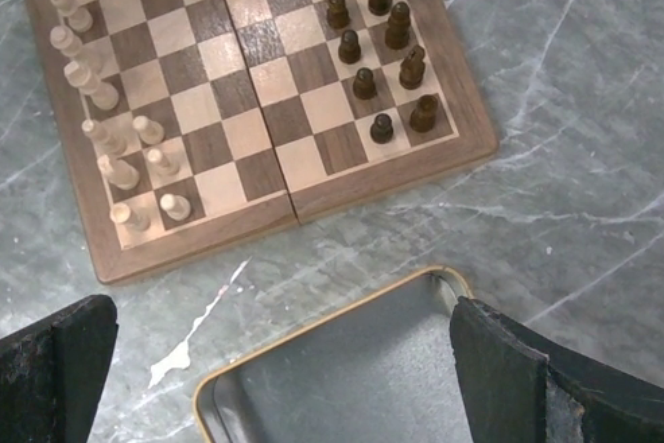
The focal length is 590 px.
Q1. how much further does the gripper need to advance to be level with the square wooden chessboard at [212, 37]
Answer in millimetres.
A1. 295 mm

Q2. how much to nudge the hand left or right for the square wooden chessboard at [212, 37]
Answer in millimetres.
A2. left by 61 mm

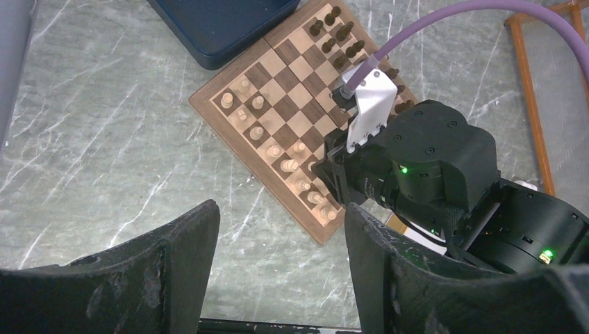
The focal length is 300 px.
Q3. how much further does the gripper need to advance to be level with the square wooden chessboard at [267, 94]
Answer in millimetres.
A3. 281 mm

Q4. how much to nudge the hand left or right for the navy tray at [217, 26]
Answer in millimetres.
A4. left by 110 mm

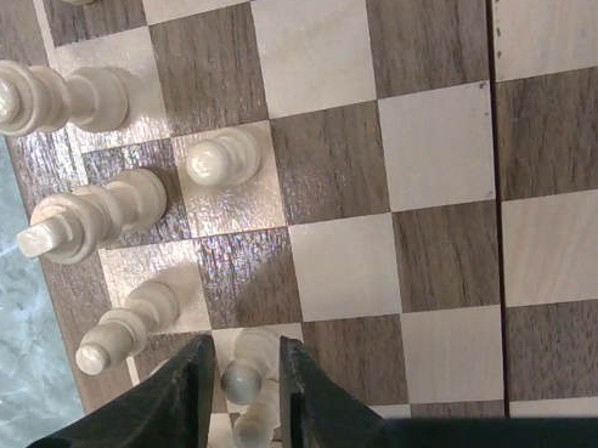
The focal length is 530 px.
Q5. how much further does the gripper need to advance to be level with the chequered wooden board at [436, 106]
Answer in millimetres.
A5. 42 mm

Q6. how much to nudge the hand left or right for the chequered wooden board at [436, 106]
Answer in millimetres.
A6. right by 50 mm

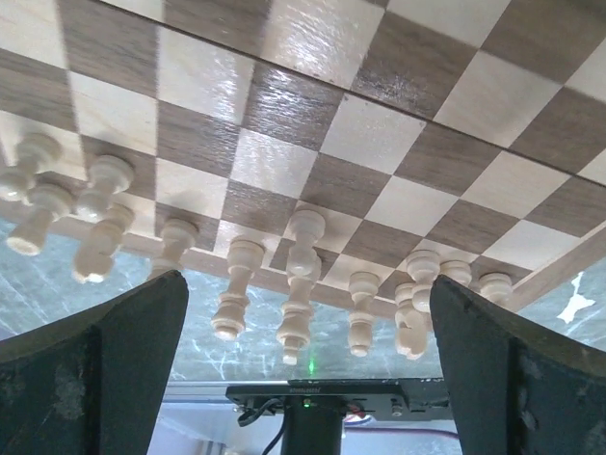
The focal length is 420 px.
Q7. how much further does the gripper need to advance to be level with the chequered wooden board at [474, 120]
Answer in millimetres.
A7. 37 mm

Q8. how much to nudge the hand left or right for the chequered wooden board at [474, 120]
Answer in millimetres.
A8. right by 57 mm

